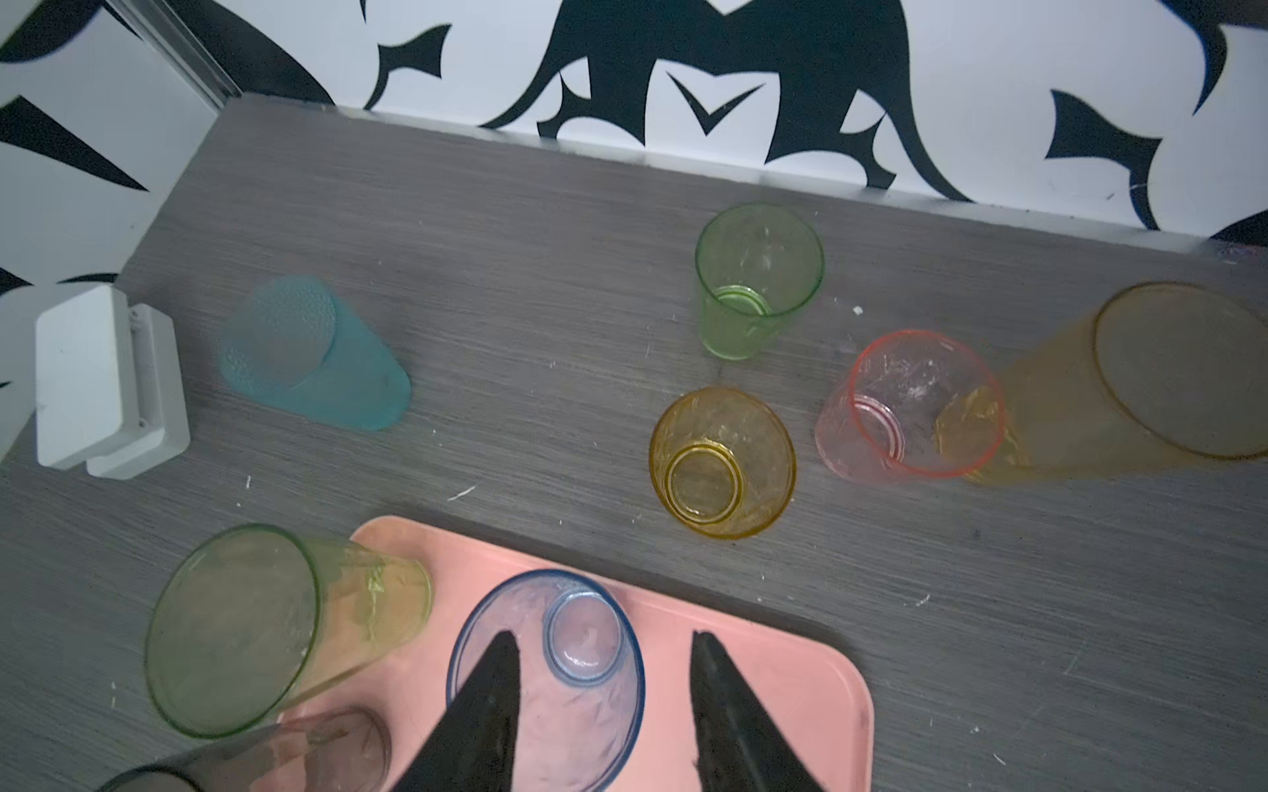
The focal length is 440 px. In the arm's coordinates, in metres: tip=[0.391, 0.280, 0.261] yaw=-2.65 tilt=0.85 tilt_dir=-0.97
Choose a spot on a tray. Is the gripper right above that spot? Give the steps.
Tray: at (813, 678)
Going straight down, the gripper lands at: (633, 618)
Offset right in the image ≈ 0.110 m
Offset up in the image ≈ -0.043 m
Image right, in the arm's axes = (cos(yaw), sin(yaw)) = (cos(-2.65), sin(-2.65)) = (-0.882, -0.472)
Image up, in the arm's axes = (-sin(yaw), cos(yaw)) = (0.472, -0.882)
Move = offset right * image right + offset up * image up = 0.110 * (-0.882, -0.472) + (-0.043) * (0.472, -0.882) = (-0.117, -0.014) m
New position = tip + move = (0.391, 0.280) + (-0.117, -0.014) = (0.274, 0.266) m
Distance to move = sqrt((-0.117)^2 + (-0.014)^2) = 0.118 m
Lined up (within 0.02 m)? 0.118 >= 0.02, so no
